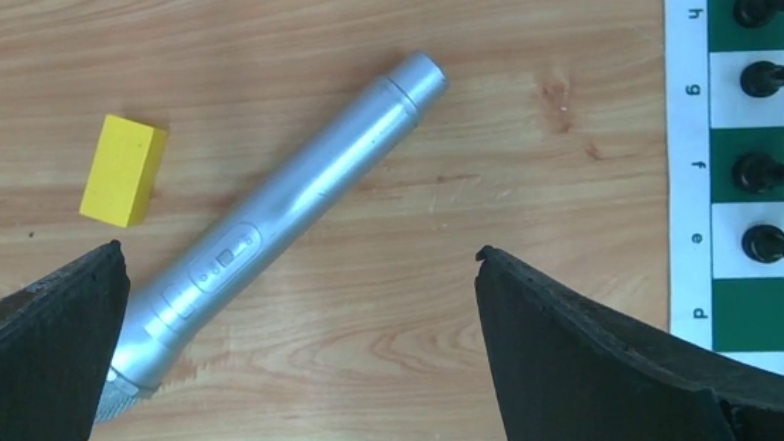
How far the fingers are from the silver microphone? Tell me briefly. Estimated at 134 mm.
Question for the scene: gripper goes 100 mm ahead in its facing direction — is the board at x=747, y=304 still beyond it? no
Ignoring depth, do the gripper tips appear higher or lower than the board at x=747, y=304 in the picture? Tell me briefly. The gripper tips are higher in the picture.
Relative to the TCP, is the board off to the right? yes
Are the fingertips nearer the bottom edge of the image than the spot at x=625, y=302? No.
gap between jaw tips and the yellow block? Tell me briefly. roughly 166 mm
